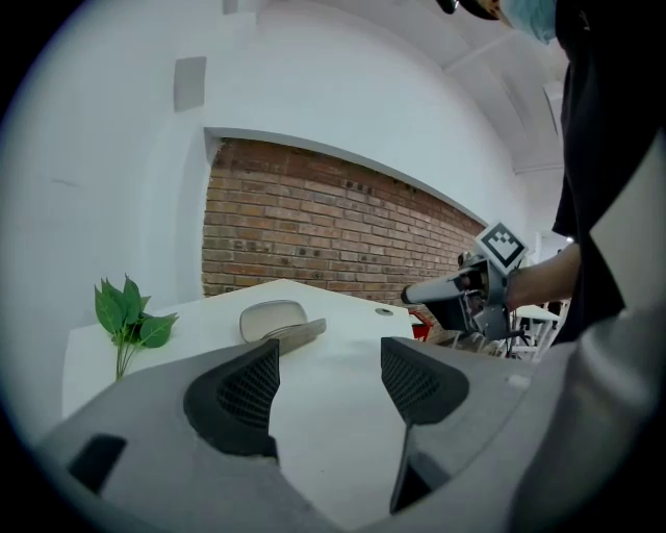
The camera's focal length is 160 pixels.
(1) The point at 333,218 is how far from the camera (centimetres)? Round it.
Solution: The depth is 84cm.
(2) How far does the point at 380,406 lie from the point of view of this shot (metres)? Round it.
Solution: Roughly 0.18m from the viewpoint.
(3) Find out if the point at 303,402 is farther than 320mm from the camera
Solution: nope
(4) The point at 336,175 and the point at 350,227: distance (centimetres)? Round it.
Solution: About 30cm, straight-line.
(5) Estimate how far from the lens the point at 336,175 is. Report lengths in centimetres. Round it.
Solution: It's 81cm away.
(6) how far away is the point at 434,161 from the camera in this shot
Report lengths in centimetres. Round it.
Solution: Its depth is about 86cm.
